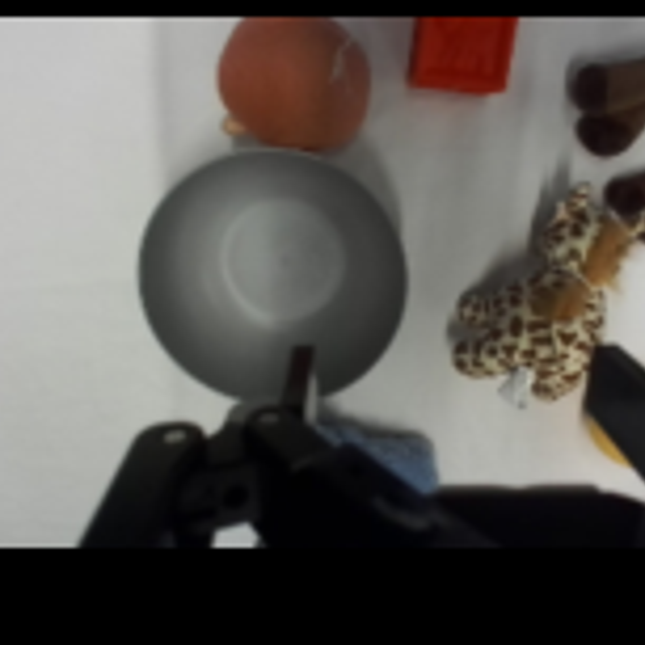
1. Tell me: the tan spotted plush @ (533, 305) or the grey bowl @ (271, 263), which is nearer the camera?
tan spotted plush
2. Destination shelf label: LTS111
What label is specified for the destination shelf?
LTS111
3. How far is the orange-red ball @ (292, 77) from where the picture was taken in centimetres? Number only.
27.2
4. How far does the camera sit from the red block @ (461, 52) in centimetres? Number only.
28.6
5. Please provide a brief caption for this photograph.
Robot gripper above assorted tabletop objects
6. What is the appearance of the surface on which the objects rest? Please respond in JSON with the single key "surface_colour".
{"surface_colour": "white"}
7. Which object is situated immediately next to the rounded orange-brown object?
The grey bowl is immediately next to the rounded orange-brown object.
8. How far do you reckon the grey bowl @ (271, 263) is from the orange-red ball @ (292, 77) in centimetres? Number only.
14.4
